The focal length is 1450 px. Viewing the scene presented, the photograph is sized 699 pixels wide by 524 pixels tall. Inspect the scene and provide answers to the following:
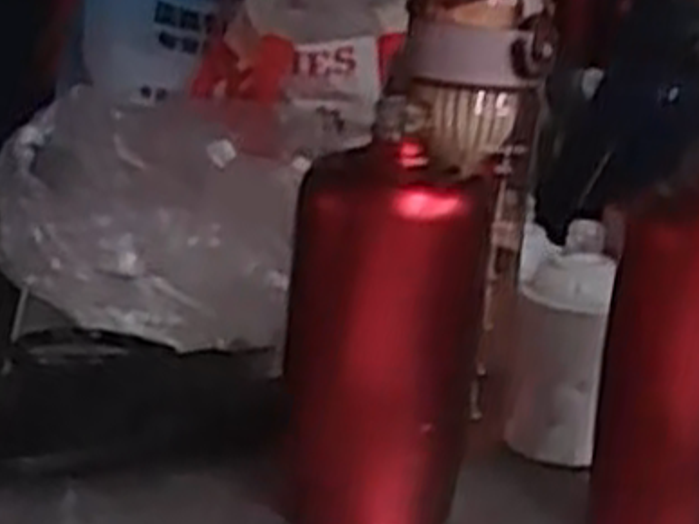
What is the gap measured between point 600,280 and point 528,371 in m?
0.062

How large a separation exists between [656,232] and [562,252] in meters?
0.140

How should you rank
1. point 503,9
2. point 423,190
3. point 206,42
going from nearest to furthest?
point 423,190, point 503,9, point 206,42

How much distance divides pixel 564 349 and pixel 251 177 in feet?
0.765

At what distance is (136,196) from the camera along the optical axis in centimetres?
86.7

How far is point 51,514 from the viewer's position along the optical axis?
2.143 ft

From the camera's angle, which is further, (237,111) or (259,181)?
(237,111)

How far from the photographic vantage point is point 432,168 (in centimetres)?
59.6

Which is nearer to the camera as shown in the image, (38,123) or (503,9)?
(503,9)

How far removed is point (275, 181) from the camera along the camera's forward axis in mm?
854

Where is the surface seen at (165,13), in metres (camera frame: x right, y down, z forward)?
(-0.153, -0.207, 1.200)

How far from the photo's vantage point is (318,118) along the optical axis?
100.8 cm

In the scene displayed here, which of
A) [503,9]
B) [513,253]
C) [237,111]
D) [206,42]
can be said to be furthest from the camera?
[206,42]

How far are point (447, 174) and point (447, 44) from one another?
125mm

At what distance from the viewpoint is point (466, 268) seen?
627mm

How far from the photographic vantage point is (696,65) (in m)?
1.035

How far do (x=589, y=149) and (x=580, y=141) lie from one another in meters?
0.019

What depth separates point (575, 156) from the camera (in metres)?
1.213

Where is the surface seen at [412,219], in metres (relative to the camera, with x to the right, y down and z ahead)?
(0.026, -0.018, 0.608)

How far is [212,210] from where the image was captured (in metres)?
0.861

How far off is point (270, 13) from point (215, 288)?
14.55 inches

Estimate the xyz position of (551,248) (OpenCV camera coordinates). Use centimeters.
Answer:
(10.6, -0.7, 76.8)
